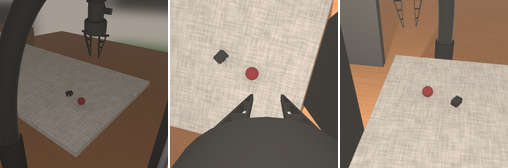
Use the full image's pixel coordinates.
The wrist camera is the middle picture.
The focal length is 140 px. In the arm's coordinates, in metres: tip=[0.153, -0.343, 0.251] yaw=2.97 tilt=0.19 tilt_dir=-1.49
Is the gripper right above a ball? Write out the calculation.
Ball: pixel (252, 73)
Going straight down, the gripper lands at: (271, 77)
Offset right in the picture ≈ -0.055 m
Offset up in the picture ≈ 0.014 m
Picture right, in the arm's axes = (cos(yaw), sin(yaw)) = (cos(2.97), sin(2.97)) = (-0.985, 0.171)
Picture up, in the arm's axes = (-sin(yaw), cos(yaw)) = (-0.171, -0.985)
Move = offset right × picture right + offset up × picture up = -0.055 × (-0.985, 0.171) + 0.014 × (-0.171, -0.985) = (0.052, -0.023) m
Target = tip + move = (0.153, -0.343) + (0.052, -0.023) = (0.205, -0.366) m
Distance to move = √(0.052² + (-0.023)²) = 0.057 m
Lined up (within 0.02 m)? 0.057 ≥ 0.02, so no
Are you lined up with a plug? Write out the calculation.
Plug: pixel (221, 57)
Going straight down, the gripper lands at: (271, 77)
Offset right in the picture ≈ -0.150 m
Offset up in the picture ≈ 0.060 m
Picture right, in the arm's axes = (cos(yaw), sin(yaw)) = (cos(2.97), sin(2.97)) = (-0.985, 0.171)
Picture up, in the arm's axes = (-sin(yaw), cos(yaw)) = (-0.171, -0.985)
Move = offset right × picture right + offset up × picture up = -0.150 × (-0.985, 0.171) + 0.060 × (-0.171, -0.985) = (0.137, -0.085) m
Target = tip + move = (0.153, -0.343) + (0.137, -0.085) = (0.290, -0.428) m
Distance to move = √(0.137² + (-0.085)²) = 0.161 m
Lined up (within 0.02 m)? 0.161 ≥ 0.02, so no
